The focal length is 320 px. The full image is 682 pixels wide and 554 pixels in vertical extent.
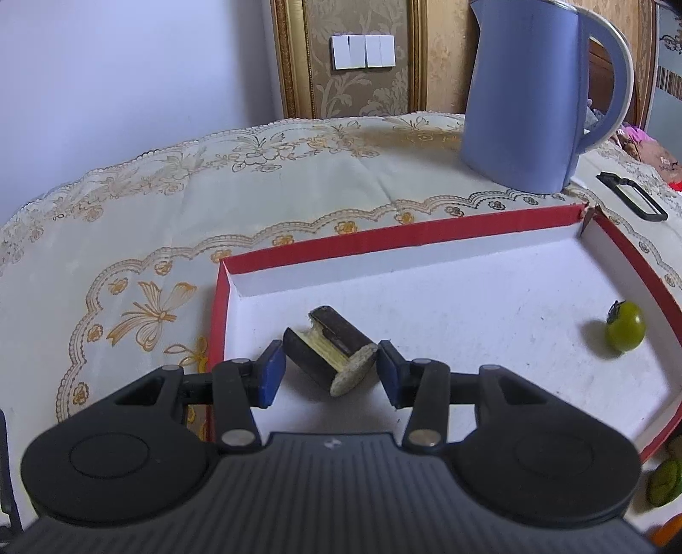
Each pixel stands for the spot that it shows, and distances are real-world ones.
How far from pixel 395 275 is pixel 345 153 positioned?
0.717 ft

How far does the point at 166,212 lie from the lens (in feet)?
0.991

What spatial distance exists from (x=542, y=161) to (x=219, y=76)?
2.359 feet

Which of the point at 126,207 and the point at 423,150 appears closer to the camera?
the point at 126,207

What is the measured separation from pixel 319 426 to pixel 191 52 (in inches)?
31.69

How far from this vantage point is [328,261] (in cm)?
20.5

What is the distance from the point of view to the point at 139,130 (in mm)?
635

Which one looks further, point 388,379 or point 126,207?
point 126,207

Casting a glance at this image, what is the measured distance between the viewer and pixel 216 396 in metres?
0.077

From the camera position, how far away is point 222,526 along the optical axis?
0.120ft

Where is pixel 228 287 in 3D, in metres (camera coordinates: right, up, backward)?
(-0.063, -0.011, -0.188)

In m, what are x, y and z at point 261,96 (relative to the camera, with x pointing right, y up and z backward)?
(-0.180, 0.443, -0.719)

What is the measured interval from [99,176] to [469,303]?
56.8 cm

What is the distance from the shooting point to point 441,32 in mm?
710

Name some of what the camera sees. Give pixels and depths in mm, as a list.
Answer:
- red tray (400, 231): 204 mm

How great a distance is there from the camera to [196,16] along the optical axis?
1.701 ft

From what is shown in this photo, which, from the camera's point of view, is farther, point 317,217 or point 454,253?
point 317,217

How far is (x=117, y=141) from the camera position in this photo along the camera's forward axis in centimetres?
62.3
